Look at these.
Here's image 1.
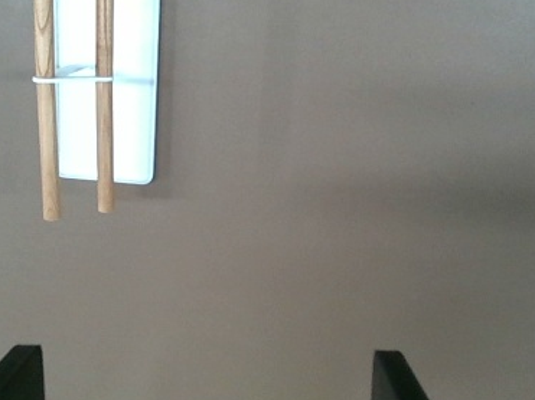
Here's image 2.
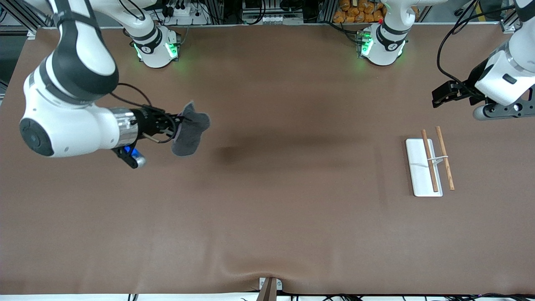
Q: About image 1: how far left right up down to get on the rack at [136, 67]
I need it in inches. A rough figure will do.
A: 4 inches to the left and 5 inches up
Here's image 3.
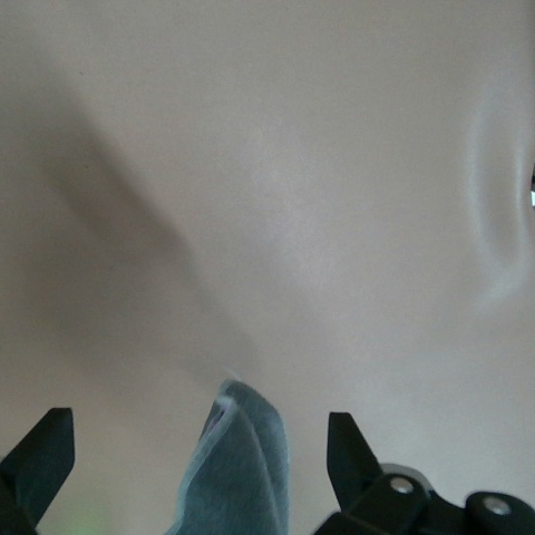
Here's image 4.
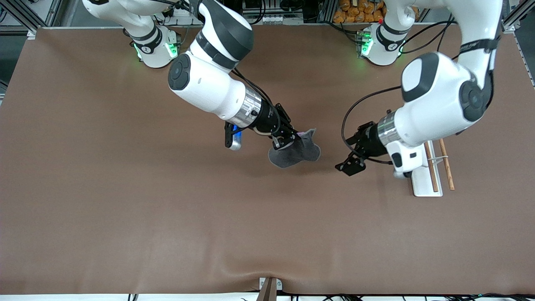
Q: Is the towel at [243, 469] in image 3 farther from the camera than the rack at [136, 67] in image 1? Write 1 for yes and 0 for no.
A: 0
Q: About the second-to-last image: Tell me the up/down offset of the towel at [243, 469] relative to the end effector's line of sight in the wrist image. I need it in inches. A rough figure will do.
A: 2 inches down
